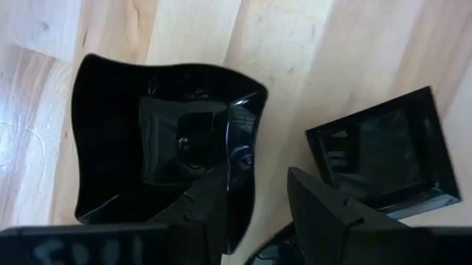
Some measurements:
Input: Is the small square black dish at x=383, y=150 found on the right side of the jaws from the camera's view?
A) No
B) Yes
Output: B
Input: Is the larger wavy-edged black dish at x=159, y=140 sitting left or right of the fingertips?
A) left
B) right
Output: A
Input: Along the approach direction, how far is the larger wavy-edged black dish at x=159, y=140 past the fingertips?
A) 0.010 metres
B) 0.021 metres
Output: B
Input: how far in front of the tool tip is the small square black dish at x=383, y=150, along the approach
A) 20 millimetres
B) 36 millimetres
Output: A
